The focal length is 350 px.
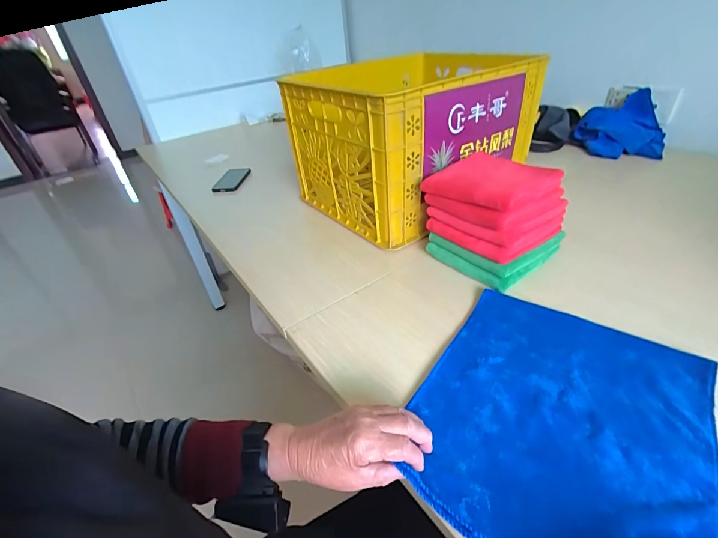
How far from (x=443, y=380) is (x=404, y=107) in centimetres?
42.5

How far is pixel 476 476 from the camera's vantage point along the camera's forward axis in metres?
0.34

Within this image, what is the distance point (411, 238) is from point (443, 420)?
15.79 inches

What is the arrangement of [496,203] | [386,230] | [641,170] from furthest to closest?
[641,170], [386,230], [496,203]

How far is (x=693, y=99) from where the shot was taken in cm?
112.3

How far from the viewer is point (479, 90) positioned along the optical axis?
0.66 m

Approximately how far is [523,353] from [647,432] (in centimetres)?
13.9

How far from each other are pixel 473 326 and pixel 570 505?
9.10 inches

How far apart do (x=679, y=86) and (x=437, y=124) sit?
1.07 meters

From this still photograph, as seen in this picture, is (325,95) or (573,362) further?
(325,95)

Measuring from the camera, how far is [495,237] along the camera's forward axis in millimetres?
547

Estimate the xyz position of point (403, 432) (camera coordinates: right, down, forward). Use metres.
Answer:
(0.043, 0.157, 0.337)

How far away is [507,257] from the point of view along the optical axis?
54.6 centimetres

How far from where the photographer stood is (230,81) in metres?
2.06

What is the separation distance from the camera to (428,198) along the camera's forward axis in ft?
2.08

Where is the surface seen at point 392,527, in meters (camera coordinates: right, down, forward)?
(0.048, 0.371, 0.503)

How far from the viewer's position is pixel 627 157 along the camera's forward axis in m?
1.05

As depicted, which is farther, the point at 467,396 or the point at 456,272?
the point at 456,272

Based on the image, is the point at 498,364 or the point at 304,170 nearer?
the point at 498,364

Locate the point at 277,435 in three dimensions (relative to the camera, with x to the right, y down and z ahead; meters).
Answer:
(-0.084, 0.171, 0.360)

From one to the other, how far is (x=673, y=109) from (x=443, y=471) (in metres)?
1.41

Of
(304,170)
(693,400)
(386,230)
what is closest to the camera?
(693,400)

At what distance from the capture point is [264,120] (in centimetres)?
207.1
